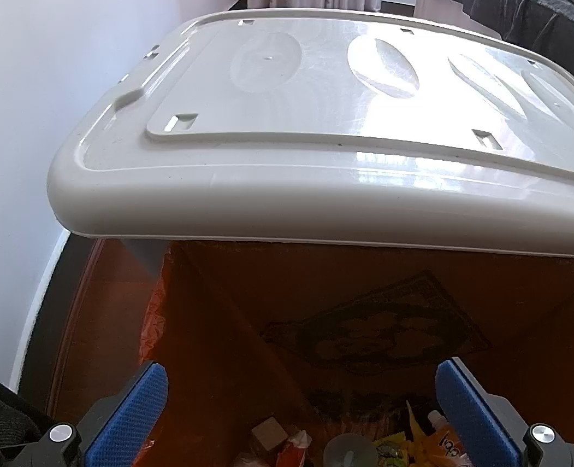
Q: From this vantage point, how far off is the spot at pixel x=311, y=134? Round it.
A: About 8 inches.
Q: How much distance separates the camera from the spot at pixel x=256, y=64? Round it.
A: About 12 inches.
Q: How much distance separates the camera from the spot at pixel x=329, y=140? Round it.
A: About 8 inches.
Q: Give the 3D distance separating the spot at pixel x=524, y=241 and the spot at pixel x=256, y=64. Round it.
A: About 11 inches.
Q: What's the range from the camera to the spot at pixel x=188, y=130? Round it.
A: About 9 inches.
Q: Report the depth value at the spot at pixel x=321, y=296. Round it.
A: About 9 inches.
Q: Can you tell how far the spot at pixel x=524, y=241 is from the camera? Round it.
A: About 6 inches.
